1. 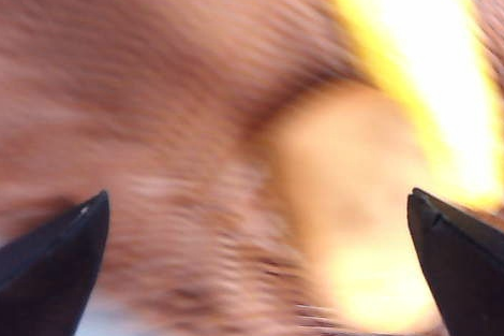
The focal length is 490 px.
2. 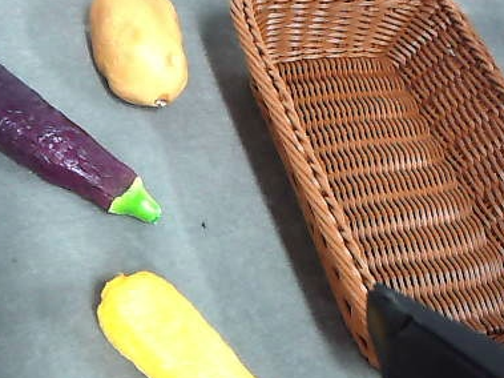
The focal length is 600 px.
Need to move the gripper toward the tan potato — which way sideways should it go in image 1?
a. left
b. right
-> b
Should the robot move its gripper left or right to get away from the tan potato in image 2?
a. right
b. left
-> a
